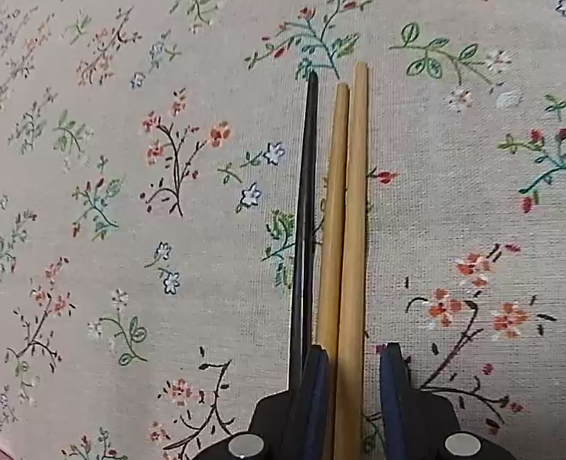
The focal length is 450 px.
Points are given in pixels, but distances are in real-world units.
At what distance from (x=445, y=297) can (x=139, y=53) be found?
7.82 inches

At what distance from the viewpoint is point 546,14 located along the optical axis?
0.132 meters

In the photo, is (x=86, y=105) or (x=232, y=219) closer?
(x=232, y=219)

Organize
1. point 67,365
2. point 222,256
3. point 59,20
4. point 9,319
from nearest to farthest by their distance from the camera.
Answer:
point 222,256 → point 67,365 → point 9,319 → point 59,20

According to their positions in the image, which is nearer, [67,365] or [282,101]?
[282,101]

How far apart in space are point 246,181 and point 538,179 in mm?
105

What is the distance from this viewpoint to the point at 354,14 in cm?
16.9

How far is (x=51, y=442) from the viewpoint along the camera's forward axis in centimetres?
19.2

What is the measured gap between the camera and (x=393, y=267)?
13.7cm

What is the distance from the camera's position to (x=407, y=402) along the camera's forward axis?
8.7cm

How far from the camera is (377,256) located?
0.141 meters

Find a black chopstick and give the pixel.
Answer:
(303, 236)

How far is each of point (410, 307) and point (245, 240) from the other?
0.213ft

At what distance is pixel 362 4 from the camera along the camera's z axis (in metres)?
0.168

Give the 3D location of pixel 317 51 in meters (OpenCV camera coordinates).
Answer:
(0.012, -0.072, 0.172)

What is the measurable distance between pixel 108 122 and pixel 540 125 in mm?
201

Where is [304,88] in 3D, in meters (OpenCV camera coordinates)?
(0.007, -0.056, 0.170)

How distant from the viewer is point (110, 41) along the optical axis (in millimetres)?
243
